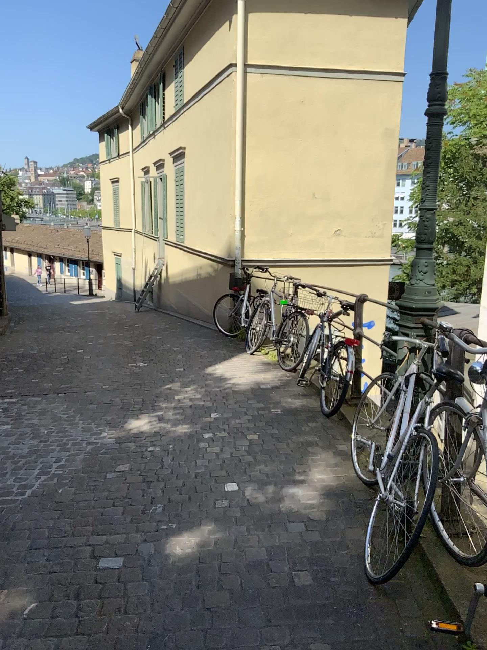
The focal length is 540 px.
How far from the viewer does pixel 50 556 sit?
2.52m

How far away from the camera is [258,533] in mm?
2674

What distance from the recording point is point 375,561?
92.5 inches

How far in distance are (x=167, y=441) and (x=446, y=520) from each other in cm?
207

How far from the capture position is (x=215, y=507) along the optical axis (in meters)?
2.95

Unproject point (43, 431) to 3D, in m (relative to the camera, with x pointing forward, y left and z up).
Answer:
(4.29, 1.59, -0.86)

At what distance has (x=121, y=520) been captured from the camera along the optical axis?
9.30ft

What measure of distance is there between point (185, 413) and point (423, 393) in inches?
96.5

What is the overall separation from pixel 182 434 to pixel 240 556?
175 centimetres

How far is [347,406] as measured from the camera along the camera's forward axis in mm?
4773

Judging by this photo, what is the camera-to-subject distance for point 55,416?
4.67 metres

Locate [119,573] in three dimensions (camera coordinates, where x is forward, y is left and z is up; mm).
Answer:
(2371, 546, -1092)

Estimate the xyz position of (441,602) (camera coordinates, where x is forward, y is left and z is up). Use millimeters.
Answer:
(2137, -774, -1094)

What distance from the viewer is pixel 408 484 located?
2.36m

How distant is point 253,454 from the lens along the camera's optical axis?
372 centimetres

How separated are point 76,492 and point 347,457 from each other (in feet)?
5.77

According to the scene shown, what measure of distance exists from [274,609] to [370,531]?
1.95 ft
